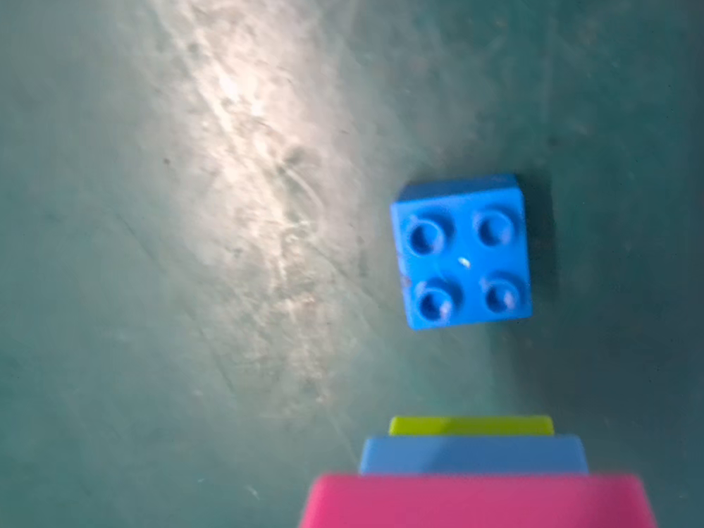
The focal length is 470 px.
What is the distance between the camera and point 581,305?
13.0cm

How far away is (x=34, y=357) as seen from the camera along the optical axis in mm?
172

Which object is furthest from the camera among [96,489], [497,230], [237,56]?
[96,489]

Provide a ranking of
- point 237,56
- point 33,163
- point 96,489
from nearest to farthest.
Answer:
1. point 237,56
2. point 33,163
3. point 96,489

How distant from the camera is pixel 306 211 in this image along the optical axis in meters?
0.140

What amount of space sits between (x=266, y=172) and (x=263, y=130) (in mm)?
11

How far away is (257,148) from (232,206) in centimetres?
1.7

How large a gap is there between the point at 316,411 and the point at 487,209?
0.086 metres

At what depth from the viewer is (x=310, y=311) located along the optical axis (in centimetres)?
14.9

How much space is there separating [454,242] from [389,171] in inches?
1.21

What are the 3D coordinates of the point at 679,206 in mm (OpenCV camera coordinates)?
(92, -15, 116)

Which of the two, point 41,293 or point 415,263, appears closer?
point 415,263

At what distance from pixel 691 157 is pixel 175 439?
0.581 feet

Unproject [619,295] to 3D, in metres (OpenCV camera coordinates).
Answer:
(0.079, 0.009, 0.127)

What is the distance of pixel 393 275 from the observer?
140mm

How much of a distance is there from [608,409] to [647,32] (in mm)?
104

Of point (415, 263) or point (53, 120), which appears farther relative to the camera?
point (53, 120)

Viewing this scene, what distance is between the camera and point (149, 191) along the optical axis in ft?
0.485

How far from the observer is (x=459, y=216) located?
0.110 m

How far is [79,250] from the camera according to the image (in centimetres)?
15.8

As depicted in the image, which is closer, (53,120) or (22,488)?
(53,120)

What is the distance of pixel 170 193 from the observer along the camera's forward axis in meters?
0.147

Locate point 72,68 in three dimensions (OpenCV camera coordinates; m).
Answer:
(-0.071, -0.048, 0.142)
